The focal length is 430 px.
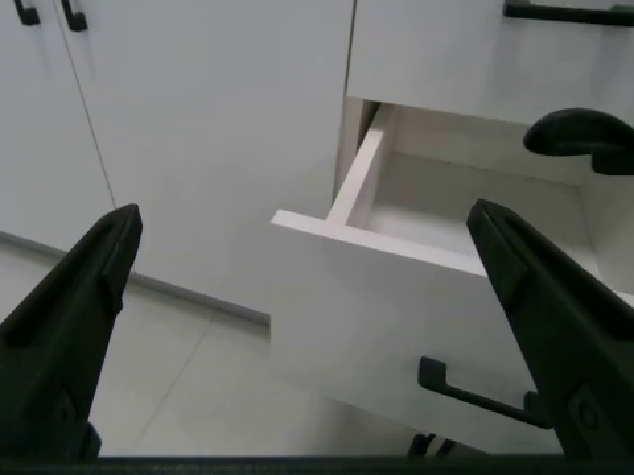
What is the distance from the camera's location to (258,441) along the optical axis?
0.69m

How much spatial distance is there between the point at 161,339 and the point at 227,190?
36.9 cm

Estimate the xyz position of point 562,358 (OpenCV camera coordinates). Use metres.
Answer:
(0.051, 0.025, 0.095)

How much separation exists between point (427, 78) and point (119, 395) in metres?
0.70

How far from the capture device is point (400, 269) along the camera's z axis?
1.000 feet

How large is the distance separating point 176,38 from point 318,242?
0.35 metres

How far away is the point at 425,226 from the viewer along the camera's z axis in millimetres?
605

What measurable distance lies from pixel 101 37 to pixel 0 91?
0.794 feet

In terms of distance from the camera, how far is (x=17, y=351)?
0.236ft

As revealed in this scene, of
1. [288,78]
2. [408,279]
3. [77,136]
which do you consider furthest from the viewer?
[77,136]

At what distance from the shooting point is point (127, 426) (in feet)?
2.27

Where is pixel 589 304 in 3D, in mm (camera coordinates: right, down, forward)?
(56, 14, 94)

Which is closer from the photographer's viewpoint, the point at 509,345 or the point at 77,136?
the point at 509,345

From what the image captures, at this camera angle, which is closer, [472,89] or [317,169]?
[472,89]

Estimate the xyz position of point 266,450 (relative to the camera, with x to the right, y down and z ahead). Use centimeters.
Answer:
(-8.3, 34.8, 68.9)

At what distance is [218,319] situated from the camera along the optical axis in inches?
33.21

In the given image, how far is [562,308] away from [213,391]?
739mm

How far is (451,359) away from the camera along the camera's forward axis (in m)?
0.35

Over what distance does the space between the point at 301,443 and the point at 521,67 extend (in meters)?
0.60

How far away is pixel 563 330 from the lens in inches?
3.70

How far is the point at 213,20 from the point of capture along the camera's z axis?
48.0cm

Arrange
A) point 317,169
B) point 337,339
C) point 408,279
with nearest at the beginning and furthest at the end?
point 408,279 → point 337,339 → point 317,169

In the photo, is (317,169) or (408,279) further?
(317,169)
